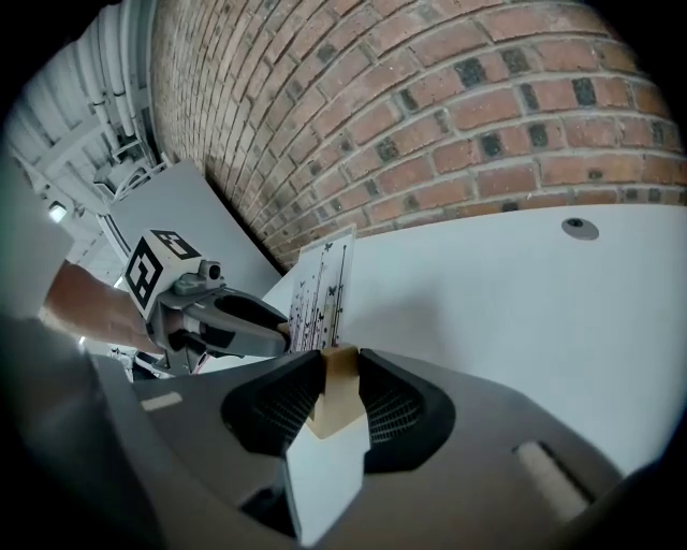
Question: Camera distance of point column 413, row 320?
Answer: Depth: 0.176 m.

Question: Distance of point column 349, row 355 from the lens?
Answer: Point column 349, row 355 sits about 0.101 m away.

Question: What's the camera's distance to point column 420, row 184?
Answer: I'd say 0.275 m.

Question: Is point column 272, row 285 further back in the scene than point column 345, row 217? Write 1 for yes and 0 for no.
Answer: 1

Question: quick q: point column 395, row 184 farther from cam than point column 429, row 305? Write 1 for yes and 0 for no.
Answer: 1

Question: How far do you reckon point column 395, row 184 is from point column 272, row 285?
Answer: 0.802 m or so.

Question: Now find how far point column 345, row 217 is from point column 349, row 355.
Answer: About 0.402 m apart.

